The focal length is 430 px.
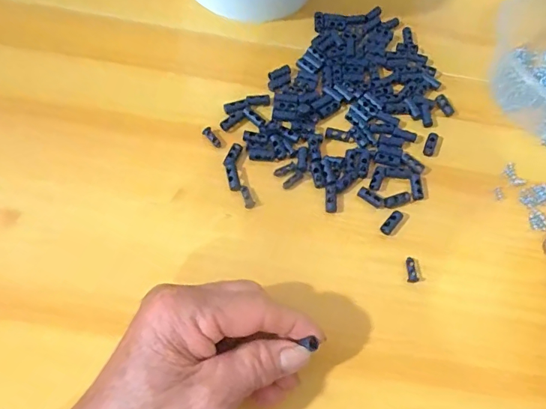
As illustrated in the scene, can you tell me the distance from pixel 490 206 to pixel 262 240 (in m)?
0.168

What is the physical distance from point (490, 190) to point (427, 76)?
10.7 cm

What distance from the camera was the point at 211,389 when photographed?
197 millimetres

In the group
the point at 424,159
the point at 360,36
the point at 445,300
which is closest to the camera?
the point at 445,300

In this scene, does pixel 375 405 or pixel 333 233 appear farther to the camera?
pixel 333 233

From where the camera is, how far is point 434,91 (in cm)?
34.9

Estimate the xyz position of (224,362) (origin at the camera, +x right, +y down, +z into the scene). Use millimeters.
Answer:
(-23, 75, 207)

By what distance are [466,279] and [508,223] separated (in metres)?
0.056

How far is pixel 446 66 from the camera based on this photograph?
0.363 metres

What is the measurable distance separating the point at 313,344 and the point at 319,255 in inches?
2.79

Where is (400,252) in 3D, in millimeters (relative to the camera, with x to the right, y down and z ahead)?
(87, 33, 292)

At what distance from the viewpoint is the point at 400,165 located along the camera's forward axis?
0.315 metres

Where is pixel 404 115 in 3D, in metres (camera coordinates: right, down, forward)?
(0.103, -0.069, 0.337)

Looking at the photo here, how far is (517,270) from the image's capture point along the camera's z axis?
29.2 centimetres

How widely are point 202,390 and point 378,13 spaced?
33.5 cm

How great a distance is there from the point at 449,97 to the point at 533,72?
8.6cm

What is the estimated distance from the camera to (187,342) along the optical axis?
19.9 cm

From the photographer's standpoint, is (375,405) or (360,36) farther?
(360,36)

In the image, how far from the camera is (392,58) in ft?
1.172

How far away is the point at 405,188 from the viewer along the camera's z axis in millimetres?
308

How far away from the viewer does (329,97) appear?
0.336m

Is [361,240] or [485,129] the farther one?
[485,129]

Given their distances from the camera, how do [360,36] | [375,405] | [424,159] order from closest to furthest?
[375,405] → [424,159] → [360,36]
